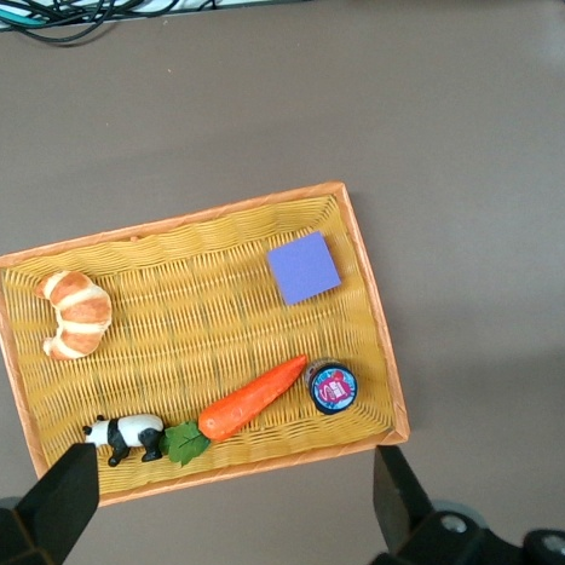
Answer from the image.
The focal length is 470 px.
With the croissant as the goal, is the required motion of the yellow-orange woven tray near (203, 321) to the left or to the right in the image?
left

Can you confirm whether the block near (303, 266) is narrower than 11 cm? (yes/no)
yes

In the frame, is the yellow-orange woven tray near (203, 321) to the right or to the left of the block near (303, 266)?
left

